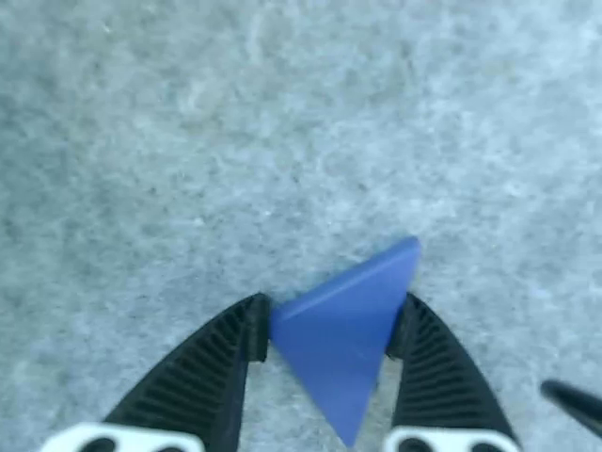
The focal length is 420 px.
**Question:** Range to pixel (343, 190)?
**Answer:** 10.7 cm.

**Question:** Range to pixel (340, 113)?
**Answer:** 10.0 cm.

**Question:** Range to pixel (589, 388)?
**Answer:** 12.0 cm.

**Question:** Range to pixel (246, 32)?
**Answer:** 9.6 cm.

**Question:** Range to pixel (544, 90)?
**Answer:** 9.5 cm.

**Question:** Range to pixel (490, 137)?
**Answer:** 10.0 cm.

